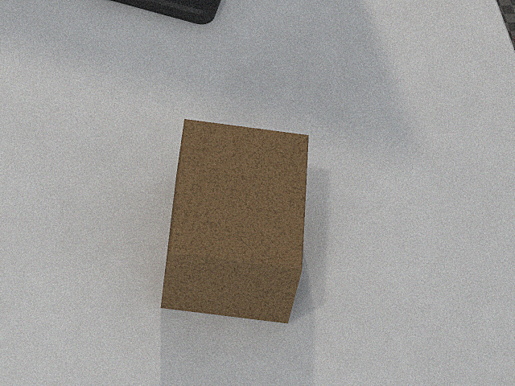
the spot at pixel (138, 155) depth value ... 32.8 inches
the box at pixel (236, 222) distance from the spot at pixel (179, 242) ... 1.2 inches
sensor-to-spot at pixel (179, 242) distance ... 29.2 inches
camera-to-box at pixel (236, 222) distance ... 29.6 inches
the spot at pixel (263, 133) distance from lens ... 31.1 inches
